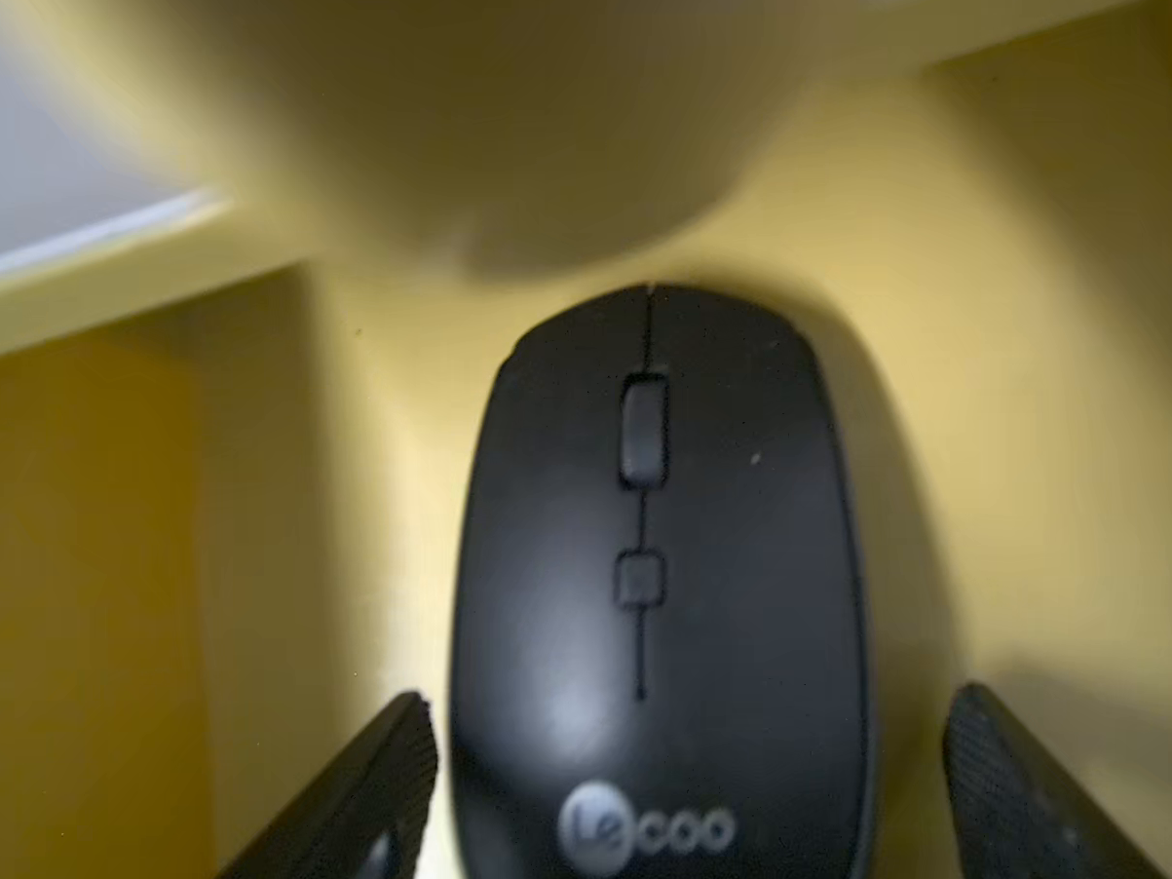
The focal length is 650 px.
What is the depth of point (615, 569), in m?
0.084
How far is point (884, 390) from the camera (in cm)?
11.4
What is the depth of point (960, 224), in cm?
11.9
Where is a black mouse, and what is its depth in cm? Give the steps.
Pixel: (664, 695)
Edges: (454, 627), (865, 622)
Apparent span = √((865 − 454)² + (627 − 622)²) = 411 px
Real span ≈ 5.3 cm
Depth = focal length × real span ÷ apparent span = 650 × 5.3 ÷ 411 = 8.4 cm
